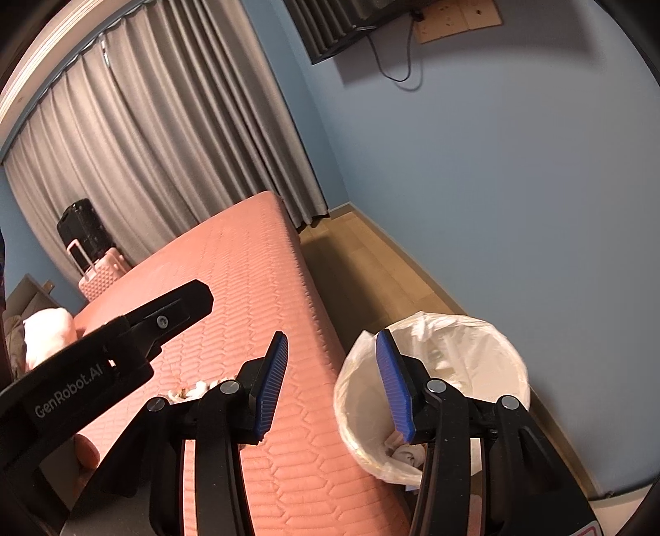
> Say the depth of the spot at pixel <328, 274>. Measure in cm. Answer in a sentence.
It's roughly 136.5 centimetres from the lens.
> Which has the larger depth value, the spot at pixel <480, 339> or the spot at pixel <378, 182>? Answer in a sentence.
The more distant is the spot at pixel <378, 182>.
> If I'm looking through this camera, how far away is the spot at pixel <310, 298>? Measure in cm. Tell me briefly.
About 52.3 centimetres.
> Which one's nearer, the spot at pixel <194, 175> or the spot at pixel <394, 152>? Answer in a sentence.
That would be the spot at pixel <394, 152>.
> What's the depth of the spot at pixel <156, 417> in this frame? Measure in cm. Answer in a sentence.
That's 6.1 centimetres.
